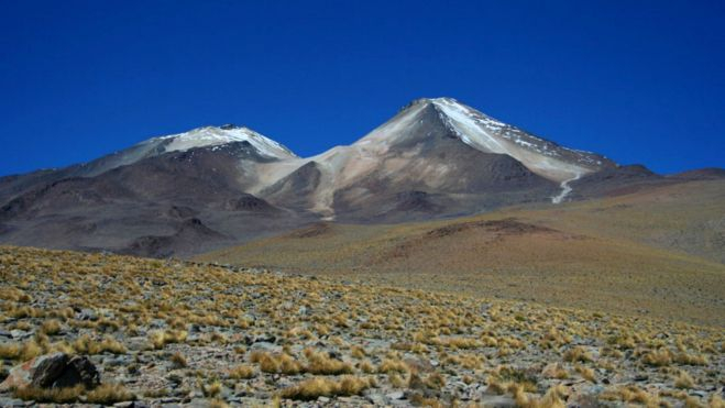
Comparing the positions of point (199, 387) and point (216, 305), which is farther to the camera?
point (216, 305)

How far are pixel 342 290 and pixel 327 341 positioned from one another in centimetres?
1072

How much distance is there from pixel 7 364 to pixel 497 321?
14.8 metres

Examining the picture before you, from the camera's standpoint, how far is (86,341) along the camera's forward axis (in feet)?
33.3

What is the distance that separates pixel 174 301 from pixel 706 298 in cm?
3237

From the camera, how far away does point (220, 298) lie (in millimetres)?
18094

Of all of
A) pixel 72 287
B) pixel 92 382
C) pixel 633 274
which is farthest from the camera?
pixel 633 274

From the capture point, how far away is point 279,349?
467 inches

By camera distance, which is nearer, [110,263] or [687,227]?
[110,263]

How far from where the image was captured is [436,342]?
47.8 ft

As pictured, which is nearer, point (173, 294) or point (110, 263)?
point (173, 294)

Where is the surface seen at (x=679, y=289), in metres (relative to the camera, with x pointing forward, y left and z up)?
(39.00, -20.01, -5.42)

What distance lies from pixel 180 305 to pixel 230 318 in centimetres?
158

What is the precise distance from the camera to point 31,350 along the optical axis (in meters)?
8.95

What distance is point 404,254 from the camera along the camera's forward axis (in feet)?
200

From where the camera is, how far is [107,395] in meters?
7.31

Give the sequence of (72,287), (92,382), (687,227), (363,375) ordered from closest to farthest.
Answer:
(92,382) → (363,375) → (72,287) → (687,227)

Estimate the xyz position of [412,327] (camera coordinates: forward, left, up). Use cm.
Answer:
(1711, -137, -341)

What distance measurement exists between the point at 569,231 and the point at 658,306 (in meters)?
37.7

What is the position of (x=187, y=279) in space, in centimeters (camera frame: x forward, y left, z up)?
(2139, 606, -263)

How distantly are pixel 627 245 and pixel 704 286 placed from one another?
838 inches

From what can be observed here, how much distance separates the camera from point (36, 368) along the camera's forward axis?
24.0 ft

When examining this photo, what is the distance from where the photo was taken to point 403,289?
28094mm
